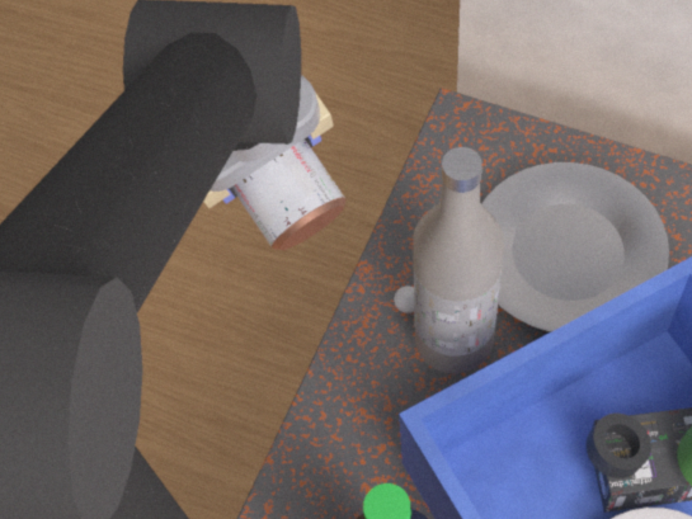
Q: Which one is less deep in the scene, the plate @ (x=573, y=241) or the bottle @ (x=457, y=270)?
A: The bottle.
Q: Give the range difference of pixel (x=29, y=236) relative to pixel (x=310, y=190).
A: -18.1 in.
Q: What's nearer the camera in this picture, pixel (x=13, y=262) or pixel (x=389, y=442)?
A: Pixel (x=13, y=262).
